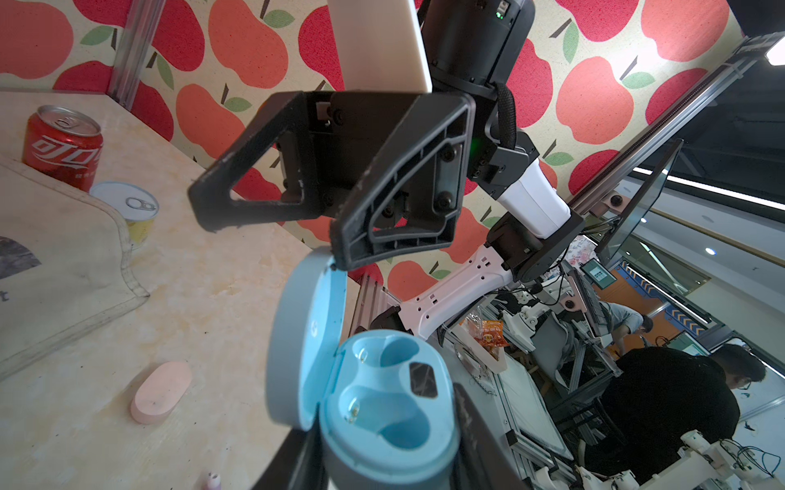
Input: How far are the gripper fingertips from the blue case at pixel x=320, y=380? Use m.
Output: 0.030 m
